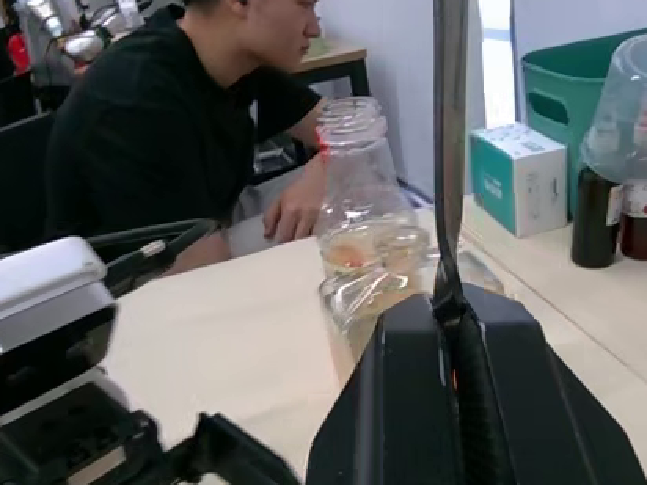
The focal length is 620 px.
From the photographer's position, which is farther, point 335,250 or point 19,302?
point 335,250

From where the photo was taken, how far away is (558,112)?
0.570 meters

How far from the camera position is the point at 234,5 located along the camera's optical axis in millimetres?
912

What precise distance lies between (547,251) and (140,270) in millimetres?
435

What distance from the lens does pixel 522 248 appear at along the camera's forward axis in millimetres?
570

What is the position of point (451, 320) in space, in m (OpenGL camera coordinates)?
(0.017, -0.011, -0.082)

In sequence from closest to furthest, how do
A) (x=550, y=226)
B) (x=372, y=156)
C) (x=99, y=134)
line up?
1. (x=372, y=156)
2. (x=550, y=226)
3. (x=99, y=134)

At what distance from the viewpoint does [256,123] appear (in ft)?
3.768

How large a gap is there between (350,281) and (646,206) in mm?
305

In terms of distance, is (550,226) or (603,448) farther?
(550,226)

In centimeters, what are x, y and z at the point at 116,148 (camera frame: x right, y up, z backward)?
(-28.3, 12.9, -88.3)

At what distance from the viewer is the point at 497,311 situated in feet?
0.256

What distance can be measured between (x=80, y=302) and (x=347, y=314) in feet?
0.512

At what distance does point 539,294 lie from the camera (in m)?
0.494

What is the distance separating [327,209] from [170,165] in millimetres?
576

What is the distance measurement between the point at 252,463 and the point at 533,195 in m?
0.447

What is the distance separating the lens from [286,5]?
913 millimetres

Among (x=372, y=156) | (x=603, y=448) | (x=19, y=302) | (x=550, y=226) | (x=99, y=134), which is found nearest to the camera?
(x=603, y=448)

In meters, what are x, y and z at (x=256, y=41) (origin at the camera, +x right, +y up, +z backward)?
(-0.098, 0.299, -0.941)

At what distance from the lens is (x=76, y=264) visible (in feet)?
0.606

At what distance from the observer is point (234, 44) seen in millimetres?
947

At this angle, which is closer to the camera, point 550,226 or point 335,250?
point 335,250
